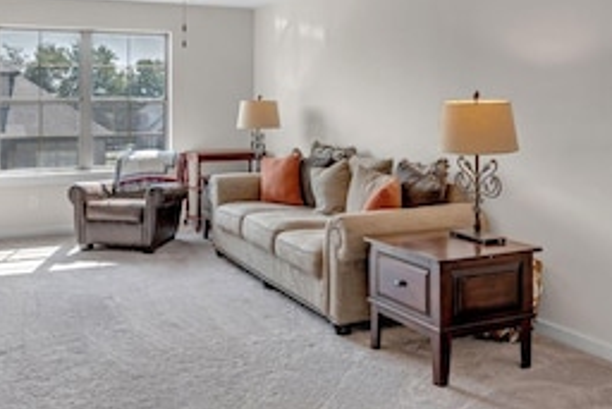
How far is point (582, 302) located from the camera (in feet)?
13.2

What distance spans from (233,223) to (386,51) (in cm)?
184

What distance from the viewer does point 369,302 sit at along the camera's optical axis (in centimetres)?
420

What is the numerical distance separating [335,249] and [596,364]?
1.49 metres

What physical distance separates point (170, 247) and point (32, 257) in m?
1.22

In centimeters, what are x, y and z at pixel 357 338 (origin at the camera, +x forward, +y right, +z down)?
(421, 29, 75)

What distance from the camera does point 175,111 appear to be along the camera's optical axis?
7.39 m

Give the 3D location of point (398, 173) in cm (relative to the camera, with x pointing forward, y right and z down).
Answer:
(503, 64, -25)

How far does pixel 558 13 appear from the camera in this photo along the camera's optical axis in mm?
3919

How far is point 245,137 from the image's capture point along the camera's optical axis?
7775mm

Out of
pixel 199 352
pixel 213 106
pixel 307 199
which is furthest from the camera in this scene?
pixel 213 106

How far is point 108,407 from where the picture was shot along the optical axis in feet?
10.4

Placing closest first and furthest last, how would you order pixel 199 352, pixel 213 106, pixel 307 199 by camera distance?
pixel 199 352, pixel 307 199, pixel 213 106

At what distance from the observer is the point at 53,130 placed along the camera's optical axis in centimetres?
694

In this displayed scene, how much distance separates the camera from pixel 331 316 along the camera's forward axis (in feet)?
14.0

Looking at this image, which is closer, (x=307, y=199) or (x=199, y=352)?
(x=199, y=352)

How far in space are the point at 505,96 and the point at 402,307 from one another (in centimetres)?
151

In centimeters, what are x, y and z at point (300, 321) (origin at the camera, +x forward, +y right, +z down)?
(445, -5, 70)

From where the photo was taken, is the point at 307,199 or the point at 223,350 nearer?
the point at 223,350

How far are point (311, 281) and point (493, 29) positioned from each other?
195cm

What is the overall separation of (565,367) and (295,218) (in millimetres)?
2085

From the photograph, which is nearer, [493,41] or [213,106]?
[493,41]

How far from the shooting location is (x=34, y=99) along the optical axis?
6.79 meters
